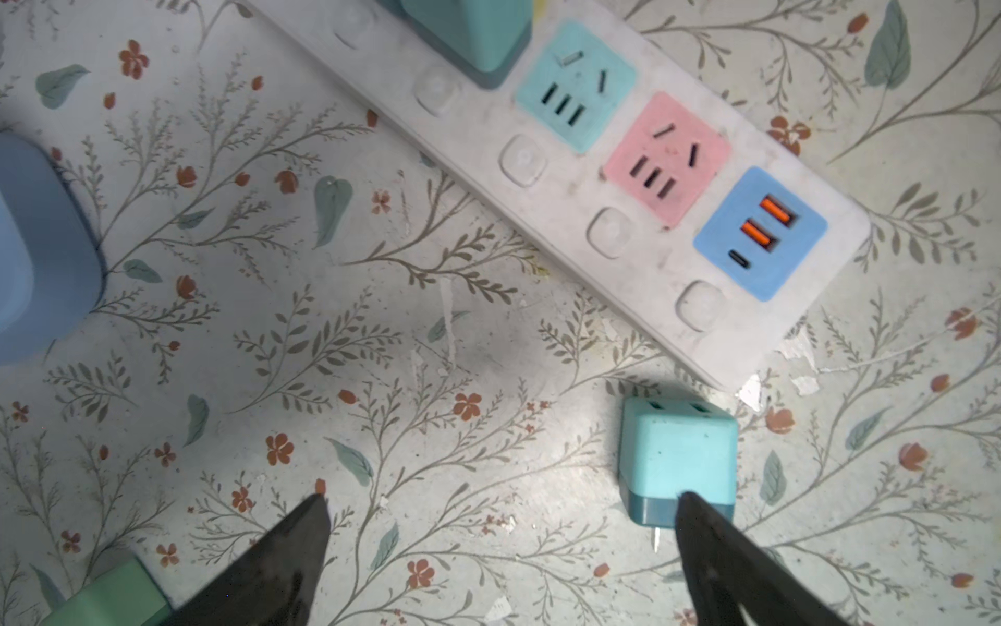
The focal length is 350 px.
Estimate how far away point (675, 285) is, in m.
0.132
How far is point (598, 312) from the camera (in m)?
0.165
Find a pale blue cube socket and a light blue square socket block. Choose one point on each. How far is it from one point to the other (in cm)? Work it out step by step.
Pale blue cube socket: at (679, 435), depth ≈ 14.0 cm
Light blue square socket block: at (564, 81), depth ≈ 13.1 cm
Gap in the image plane ≈ 13.5 cm
Depth gap = 14.0 − 13.1 = 0.9 cm
Straight-line distance = √(gap in the image plane² + depth gap²) = √(13.5² + 0.9²) = 13.5 cm
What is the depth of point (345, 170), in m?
0.173
